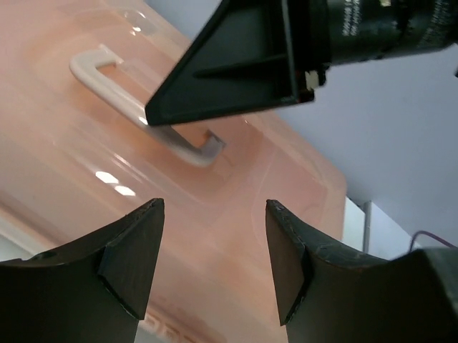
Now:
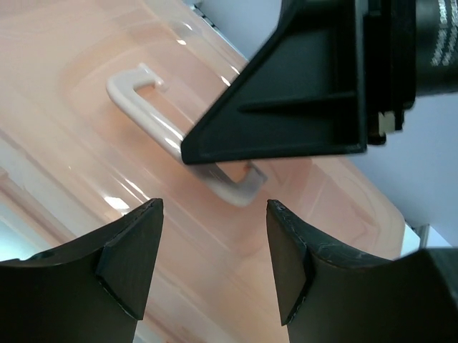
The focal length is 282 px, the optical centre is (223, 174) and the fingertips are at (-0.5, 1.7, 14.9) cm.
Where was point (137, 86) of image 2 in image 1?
[99, 66]
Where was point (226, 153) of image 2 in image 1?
[185, 114]
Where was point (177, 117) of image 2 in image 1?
[138, 91]
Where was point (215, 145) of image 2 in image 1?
[175, 108]
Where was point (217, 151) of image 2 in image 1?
[177, 113]
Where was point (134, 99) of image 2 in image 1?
[97, 77]
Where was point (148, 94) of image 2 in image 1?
[110, 73]
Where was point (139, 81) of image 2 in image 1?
[101, 61]
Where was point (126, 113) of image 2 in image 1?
[91, 89]
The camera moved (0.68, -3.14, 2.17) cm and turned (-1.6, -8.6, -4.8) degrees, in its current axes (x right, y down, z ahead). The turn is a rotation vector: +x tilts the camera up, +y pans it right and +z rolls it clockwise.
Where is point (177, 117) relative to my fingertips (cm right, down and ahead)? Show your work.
Same point in image 1: (138, 91)
Lens distortion: small
With the camera's turn undone = (138, 91) rotated by (1.6, 8.6, 4.8) degrees = (189, 80)
Shift in y = 80 − 117 = -37 px
Pixels from centre = 80 − 174 = -94 px
Depth = (focal length × move down − pixels from centre × move ahead) / shift = (282 × (-3.14) − (-94) × 2.17) / (-37) = (-885.48 − (-203.98)) / (-37) = -681.5 / (-37) = 18.4 cm
Right of the camera = (x − centre x) × depth / focal length = (177 − 223) × 18.4 / 282 = -3.0 cm
Down from the camera = (y − centre y) × depth / focal length = (117 − 174) × 18.4 / 282 = -3.7 cm
From the fingertips = (right, down, depth) − fingertips = (-3.0, -3.7, 18.4) − (-0.5, 1.7, 14.9) = (-2.5, -5.4, 3.5) cm
Between the fingers? no
